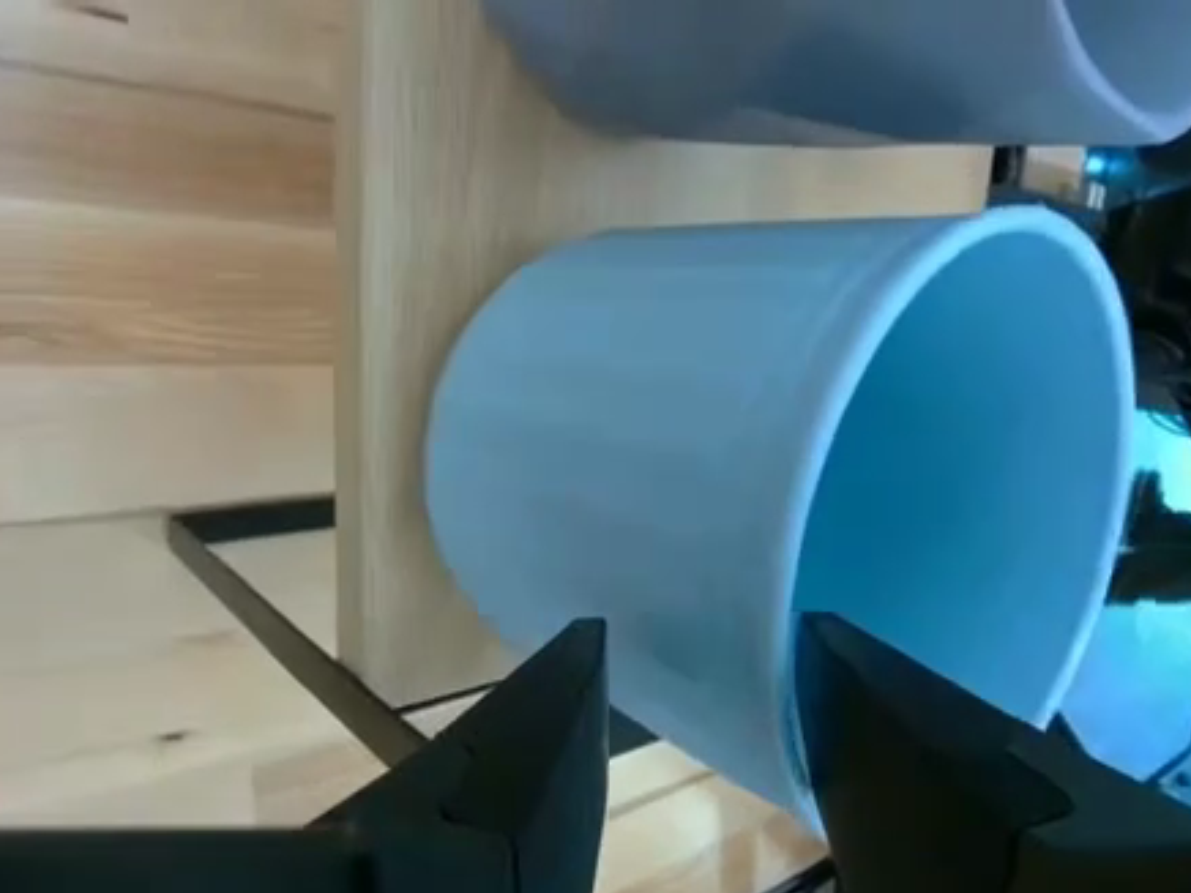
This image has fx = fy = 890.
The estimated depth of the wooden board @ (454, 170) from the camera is 6.0in.
